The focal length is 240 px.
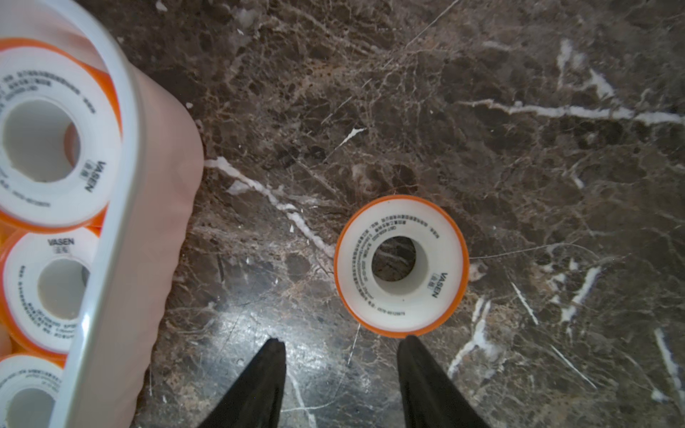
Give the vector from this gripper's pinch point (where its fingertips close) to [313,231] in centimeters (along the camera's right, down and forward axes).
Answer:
(-1.8, -4.0, 5.7)

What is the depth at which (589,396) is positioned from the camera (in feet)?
0.514

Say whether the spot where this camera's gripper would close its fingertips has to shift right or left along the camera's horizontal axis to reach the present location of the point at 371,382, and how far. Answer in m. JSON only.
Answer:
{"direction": "right", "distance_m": 0.019}

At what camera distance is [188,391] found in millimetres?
158

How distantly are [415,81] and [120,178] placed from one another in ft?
0.500

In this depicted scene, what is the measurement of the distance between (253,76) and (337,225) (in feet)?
0.327

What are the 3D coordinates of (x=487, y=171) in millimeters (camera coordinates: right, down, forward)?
(91, -24, 150)

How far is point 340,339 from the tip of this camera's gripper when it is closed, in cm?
6.6

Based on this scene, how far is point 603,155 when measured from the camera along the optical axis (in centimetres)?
14.9

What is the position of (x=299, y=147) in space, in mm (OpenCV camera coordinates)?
(-26, -38, 149)

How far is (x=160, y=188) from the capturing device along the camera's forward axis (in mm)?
103

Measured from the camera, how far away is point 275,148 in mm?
149

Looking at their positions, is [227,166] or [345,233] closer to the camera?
[345,233]

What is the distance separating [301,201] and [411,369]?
10.2 centimetres

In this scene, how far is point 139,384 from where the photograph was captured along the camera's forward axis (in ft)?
0.475

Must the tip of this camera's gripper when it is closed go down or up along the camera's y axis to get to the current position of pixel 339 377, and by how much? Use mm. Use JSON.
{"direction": "down", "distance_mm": 51}

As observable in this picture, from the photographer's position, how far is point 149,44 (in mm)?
146

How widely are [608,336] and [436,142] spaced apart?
0.162 m

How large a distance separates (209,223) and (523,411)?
0.234m

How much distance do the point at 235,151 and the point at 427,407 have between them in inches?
5.89

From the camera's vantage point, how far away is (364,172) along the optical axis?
0.150 m

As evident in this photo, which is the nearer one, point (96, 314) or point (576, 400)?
point (96, 314)

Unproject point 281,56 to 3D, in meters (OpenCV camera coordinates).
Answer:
(-0.036, -0.089, 0.146)

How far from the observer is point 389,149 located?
0.149 meters

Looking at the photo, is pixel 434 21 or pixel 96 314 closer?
pixel 96 314
